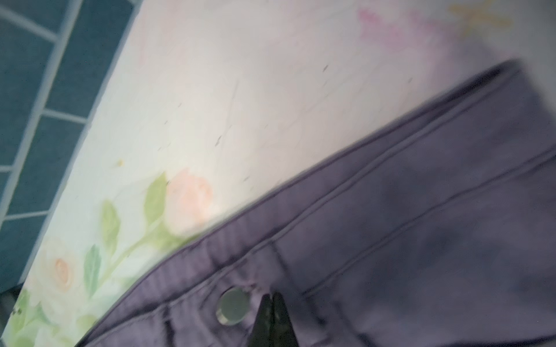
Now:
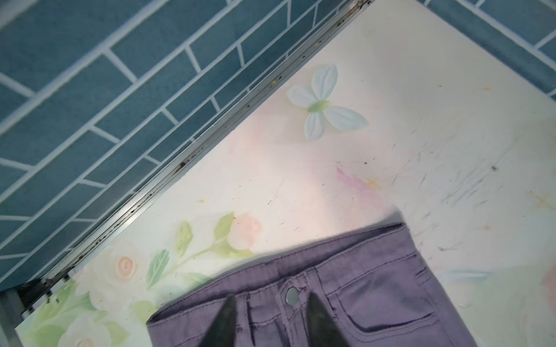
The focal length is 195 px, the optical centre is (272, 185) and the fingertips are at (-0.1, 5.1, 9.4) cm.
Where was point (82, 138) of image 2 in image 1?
out of view
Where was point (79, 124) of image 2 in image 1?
out of view
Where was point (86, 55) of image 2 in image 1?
out of view
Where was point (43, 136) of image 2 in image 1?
out of view
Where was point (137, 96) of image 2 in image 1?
out of view
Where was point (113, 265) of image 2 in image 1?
[51, 270]
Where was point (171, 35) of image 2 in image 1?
out of view
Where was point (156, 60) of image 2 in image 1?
out of view
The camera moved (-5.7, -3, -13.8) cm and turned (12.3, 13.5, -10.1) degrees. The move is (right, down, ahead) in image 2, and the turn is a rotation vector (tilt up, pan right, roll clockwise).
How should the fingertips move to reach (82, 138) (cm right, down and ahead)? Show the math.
Same point in image 1: out of view, so can't triangulate
Depth: about 20.3 cm
Right of the camera: about -19.8 cm
Down from the camera: about -4.7 cm
Offset = (right, down, depth) - fingertips = (-19.8, -4.7, 20.3) - (-0.1, 5.1, 9.4) = (-19.7, -9.8, 10.9) cm
Between the fingers? no
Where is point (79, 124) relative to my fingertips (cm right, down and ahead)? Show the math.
Same point in image 1: out of view, so can't triangulate
Depth: about 19.3 cm
Right of the camera: about -19.1 cm
Down from the camera: about -5.7 cm
Offset = (right, down, depth) - fingertips = (-19.1, -5.7, 19.3) - (-0.1, 5.1, 9.4) = (-19.0, -10.8, 9.9) cm
Between the fingers? no
